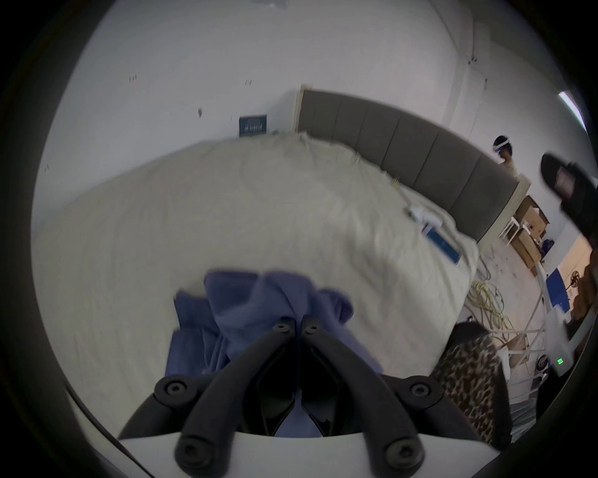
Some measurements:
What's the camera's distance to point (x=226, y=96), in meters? 0.684 m
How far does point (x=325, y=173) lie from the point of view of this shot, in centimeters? 57.2 cm
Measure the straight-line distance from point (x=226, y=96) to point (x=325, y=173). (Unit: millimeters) 727 mm
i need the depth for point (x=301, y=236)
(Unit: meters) 0.368 m
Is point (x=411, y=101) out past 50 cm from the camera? yes
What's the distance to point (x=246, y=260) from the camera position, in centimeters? 30.9 cm
